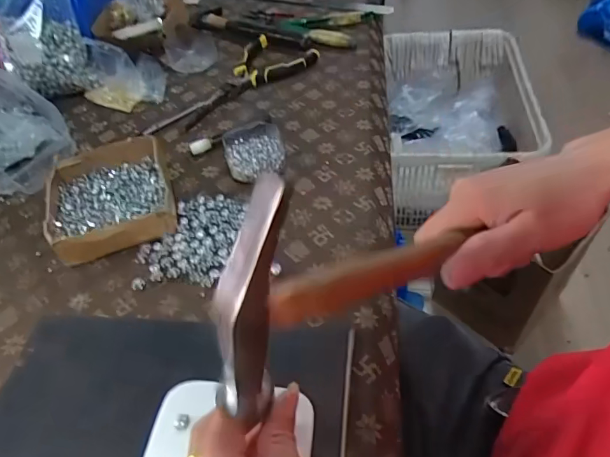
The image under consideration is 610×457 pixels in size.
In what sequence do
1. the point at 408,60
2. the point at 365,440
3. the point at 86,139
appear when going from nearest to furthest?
the point at 365,440 → the point at 86,139 → the point at 408,60

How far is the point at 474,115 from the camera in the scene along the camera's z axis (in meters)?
1.498

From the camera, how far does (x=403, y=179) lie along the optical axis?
1247mm

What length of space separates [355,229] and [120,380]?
25.9 cm

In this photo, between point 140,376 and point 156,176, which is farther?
point 156,176

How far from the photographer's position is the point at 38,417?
0.358 meters

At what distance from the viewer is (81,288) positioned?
0.455 meters

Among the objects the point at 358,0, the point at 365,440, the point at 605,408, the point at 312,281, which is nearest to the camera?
the point at 312,281

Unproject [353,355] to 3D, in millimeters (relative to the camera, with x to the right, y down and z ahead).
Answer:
(41, 106, 378)

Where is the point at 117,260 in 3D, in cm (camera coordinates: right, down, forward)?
(-19.4, 3.3, 47.1)

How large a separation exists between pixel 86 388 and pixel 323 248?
242mm

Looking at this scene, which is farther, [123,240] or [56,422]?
[123,240]

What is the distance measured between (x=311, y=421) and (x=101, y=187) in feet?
1.185

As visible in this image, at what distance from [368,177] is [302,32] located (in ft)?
1.086

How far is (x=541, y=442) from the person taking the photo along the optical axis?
1.112 feet

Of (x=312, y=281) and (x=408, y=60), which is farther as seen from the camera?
(x=408, y=60)

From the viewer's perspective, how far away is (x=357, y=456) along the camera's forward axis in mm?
331

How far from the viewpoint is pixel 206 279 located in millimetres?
445

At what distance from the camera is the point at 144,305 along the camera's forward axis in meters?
0.436

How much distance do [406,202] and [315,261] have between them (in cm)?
92.5

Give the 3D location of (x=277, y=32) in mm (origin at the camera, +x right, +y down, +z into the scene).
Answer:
(-43, -312, 722)

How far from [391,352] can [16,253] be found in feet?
1.340

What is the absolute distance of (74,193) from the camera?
1.702 feet
